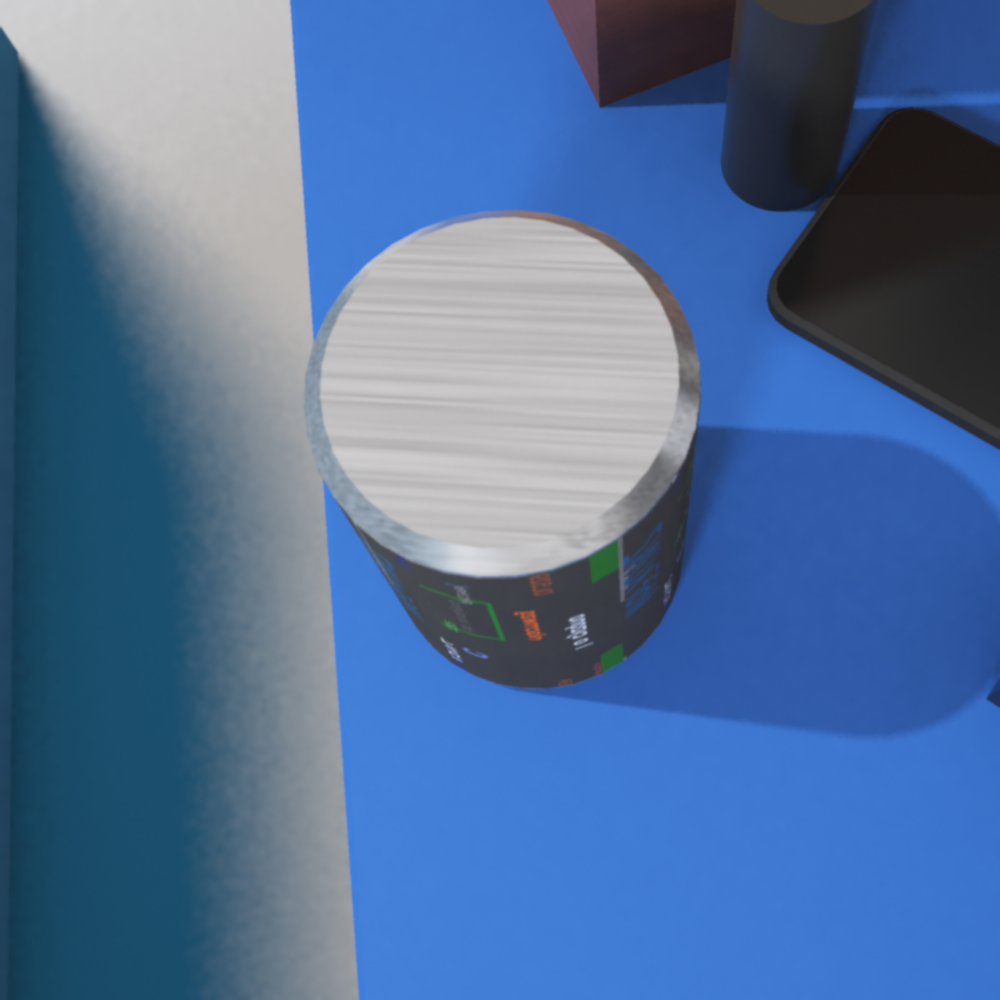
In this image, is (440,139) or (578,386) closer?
(578,386)

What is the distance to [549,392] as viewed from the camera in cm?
25.0

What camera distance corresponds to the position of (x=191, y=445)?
40.93 inches

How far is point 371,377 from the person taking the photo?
25.4 cm

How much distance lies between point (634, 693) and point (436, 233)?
0.13 m

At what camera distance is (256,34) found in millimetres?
1158

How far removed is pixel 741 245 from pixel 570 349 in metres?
0.14

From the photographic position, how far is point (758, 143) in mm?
354

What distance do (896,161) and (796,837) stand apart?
0.596 ft

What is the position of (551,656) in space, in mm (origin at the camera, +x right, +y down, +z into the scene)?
(11, 35, 306)

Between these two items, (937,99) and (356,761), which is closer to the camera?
(356,761)

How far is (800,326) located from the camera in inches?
14.24

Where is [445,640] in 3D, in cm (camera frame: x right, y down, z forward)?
(-1.2, 3.2, 31.3)

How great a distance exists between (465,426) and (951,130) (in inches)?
7.87

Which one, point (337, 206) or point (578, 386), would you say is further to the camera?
point (337, 206)

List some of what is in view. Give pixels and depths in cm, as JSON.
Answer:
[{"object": "can", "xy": [513, 439], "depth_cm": 24.8}]

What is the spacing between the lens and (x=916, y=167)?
1.220 feet

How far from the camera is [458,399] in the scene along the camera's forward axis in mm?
251
